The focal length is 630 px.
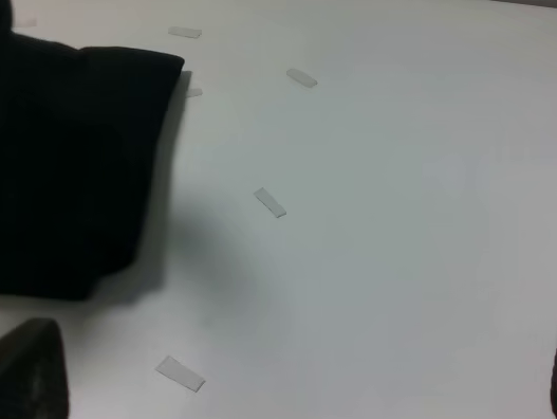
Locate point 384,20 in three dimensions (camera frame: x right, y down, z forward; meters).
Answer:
(0.100, -0.178, 0.600)

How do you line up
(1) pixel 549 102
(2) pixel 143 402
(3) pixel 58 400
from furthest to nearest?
(1) pixel 549 102, (2) pixel 143 402, (3) pixel 58 400

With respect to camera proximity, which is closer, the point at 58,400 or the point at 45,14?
the point at 58,400

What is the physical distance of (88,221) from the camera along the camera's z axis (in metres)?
0.413

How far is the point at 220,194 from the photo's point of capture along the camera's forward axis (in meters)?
0.461

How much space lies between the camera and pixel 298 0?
2.066 ft

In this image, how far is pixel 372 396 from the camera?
1.171 feet

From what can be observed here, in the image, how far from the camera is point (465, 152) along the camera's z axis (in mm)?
480

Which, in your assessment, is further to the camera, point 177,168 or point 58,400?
point 177,168

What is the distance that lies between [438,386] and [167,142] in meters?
0.272

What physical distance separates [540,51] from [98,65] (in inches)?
14.95

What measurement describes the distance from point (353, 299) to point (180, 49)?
1.005ft

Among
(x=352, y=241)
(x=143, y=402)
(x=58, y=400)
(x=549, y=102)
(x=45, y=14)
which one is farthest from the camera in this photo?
(x=45, y=14)

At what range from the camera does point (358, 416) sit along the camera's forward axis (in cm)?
35.0

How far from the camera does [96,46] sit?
1.940ft

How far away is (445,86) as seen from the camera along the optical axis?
53.3 cm

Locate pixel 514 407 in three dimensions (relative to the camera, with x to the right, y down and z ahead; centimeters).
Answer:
(12.8, 10.8, 35.0)

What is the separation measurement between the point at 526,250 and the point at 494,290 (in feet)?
0.136

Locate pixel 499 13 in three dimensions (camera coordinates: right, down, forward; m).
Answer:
(0.207, -0.184, 0.598)

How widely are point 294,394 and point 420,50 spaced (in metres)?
0.342

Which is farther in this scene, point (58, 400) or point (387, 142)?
point (387, 142)

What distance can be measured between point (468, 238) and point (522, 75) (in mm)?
188

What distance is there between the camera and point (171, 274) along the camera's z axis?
0.416 m
